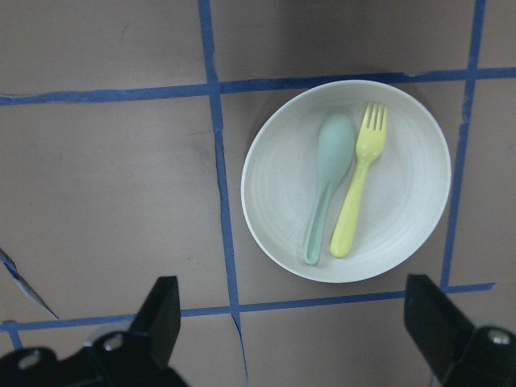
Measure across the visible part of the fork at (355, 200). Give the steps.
True span: about 15.6 cm
Edge pixels: (341, 257), (380, 104)
Apparent span = sqrt((380 - 341)^2 + (257 - 104)^2) = 158 px
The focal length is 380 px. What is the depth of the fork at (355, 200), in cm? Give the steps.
Distance = focal length * true span / apparent span = 380 * 15.6 / 158 = 37.5 cm
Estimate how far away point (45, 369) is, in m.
0.090
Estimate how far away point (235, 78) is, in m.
0.335
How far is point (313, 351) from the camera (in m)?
0.450
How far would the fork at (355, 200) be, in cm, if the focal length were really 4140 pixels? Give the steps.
Distance = focal length * true span / apparent span = 4140 * 15.6 / 158 = 408.8 cm
